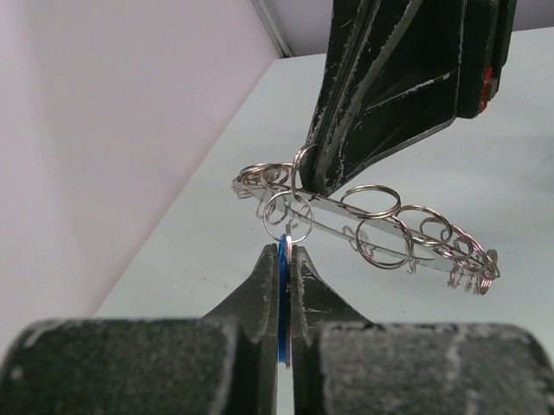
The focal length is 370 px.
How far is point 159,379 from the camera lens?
0.032 meters

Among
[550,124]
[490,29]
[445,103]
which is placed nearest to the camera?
[490,29]

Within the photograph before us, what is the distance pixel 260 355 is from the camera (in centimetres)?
4.6

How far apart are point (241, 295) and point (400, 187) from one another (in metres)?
0.488

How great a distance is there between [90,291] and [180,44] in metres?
0.502

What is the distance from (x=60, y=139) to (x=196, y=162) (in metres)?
0.273

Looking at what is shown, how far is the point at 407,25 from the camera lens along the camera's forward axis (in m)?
0.133

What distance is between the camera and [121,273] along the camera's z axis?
0.717 meters

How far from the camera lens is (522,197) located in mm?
446

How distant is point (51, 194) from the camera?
607mm

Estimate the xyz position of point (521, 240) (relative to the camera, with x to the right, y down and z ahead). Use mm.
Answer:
(283, 39, 418)

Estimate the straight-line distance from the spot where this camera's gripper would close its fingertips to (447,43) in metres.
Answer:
0.110

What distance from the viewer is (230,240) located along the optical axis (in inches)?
25.00

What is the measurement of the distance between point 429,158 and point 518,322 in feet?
0.856

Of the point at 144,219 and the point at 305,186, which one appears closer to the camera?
the point at 305,186

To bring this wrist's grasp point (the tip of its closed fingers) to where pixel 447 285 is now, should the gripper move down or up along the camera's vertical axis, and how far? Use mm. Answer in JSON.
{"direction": "down", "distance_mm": 72}

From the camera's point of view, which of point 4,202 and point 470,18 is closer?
point 470,18

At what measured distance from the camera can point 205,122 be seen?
822mm

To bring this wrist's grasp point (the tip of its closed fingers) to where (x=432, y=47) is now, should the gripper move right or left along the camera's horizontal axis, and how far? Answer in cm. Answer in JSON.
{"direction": "right", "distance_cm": 6.2}

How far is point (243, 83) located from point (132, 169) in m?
0.349

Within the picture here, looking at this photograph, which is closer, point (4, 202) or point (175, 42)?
point (4, 202)

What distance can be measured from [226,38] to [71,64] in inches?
13.72

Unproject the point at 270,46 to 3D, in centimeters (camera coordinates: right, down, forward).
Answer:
(-1.6, -40.9, 94.2)

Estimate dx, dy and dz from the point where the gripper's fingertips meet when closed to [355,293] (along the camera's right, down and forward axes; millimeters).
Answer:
(96, 91, 325)

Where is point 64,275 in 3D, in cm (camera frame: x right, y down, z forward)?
(-35.8, 11.5, 63.9)

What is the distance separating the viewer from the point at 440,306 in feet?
1.367

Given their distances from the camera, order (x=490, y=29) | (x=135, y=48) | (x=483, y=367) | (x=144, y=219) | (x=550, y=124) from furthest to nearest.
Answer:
(x=144, y=219) > (x=135, y=48) > (x=550, y=124) > (x=490, y=29) > (x=483, y=367)
